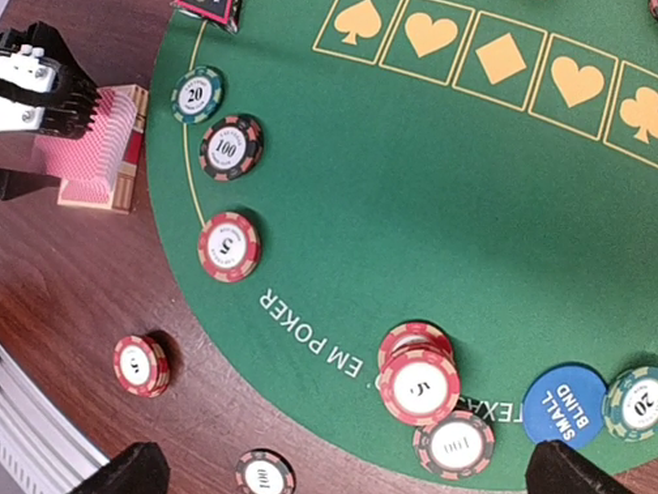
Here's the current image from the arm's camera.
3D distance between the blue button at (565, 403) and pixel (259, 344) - 176mm.
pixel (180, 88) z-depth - 279mm.
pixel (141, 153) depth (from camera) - 297mm.
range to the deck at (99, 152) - 265mm.
